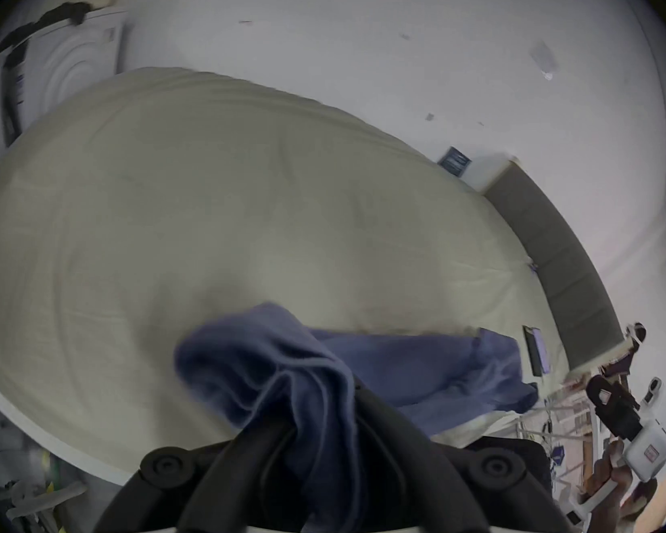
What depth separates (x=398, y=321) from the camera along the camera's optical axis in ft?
1.09

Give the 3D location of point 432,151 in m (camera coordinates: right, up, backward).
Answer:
(0.545, 0.641, -1.090)

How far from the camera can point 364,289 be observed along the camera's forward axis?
338 millimetres

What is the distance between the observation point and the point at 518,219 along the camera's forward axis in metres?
0.93

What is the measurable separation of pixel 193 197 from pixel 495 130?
4.812 feet

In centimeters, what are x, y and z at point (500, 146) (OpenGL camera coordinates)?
(99.4, 72.8, -100.7)

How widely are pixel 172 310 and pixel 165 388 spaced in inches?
3.24

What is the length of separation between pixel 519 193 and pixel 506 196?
89 mm

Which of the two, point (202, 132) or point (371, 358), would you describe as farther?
point (202, 132)

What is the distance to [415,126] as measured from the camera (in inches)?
38.70

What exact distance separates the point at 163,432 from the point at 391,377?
25.6 centimetres

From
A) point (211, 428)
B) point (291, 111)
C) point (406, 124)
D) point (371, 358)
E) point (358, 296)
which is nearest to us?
point (211, 428)

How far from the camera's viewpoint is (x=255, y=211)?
0.33 metres

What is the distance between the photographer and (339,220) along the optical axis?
0.40m

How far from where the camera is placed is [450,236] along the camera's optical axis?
59.7 centimetres

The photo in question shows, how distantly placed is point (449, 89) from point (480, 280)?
3.133ft

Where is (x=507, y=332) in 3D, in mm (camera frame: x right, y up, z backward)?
(470, -173, -482)

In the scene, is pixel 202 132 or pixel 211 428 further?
pixel 202 132

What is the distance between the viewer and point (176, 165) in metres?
0.31

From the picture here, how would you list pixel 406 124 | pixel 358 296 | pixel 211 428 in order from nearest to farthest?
1. pixel 211 428
2. pixel 358 296
3. pixel 406 124

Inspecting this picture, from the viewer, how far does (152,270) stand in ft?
0.69

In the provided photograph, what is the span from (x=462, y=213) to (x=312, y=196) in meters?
0.66

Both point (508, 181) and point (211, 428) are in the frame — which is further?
point (508, 181)
